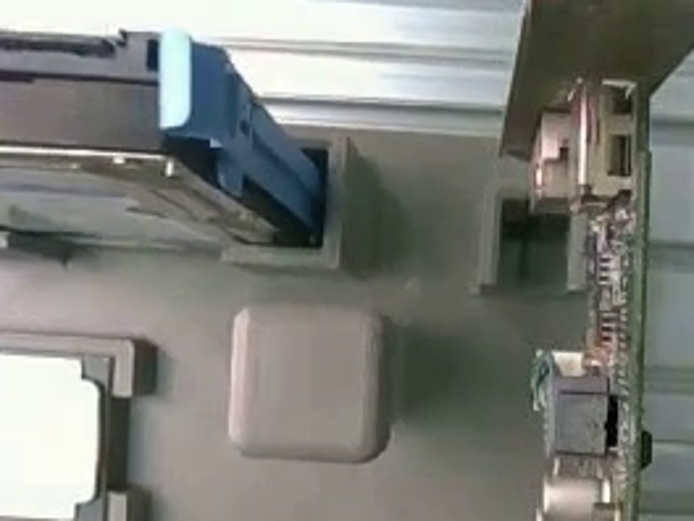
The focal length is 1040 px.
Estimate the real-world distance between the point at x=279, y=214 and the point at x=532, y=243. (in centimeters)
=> ~7.7 centimeters
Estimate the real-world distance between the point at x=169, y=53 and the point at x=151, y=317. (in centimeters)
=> ~17.2 centimeters
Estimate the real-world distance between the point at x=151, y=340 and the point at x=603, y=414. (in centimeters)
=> ~23.1 centimeters
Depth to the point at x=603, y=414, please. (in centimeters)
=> ~13.0 centimeters
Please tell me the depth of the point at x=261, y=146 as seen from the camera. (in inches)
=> ~9.3 inches
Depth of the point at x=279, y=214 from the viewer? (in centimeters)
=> ~27.0 centimeters
